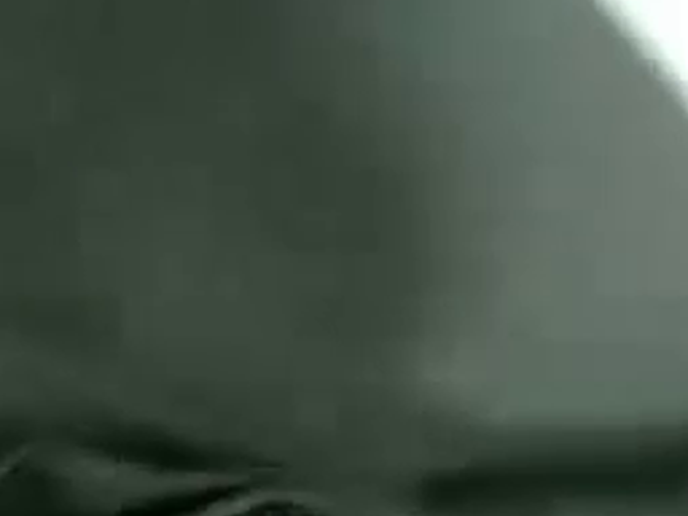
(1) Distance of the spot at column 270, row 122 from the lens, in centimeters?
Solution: Roughly 13.1 centimeters.
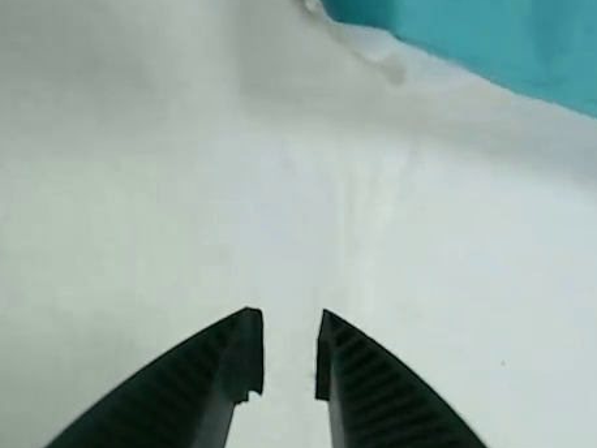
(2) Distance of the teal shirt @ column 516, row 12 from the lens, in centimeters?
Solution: Roughly 14.7 centimeters.
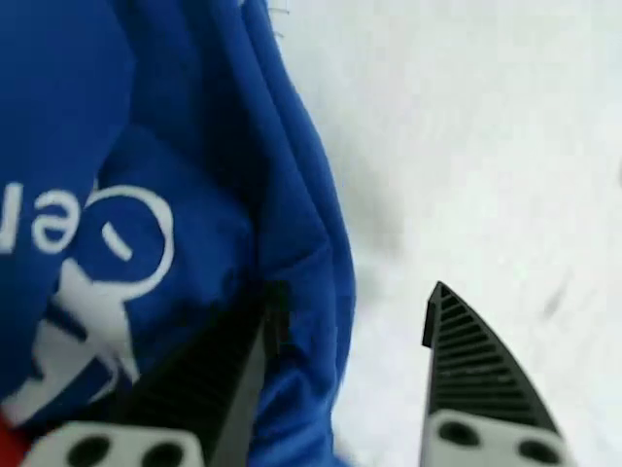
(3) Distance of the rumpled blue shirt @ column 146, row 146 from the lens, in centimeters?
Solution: Roughly 11.6 centimeters.
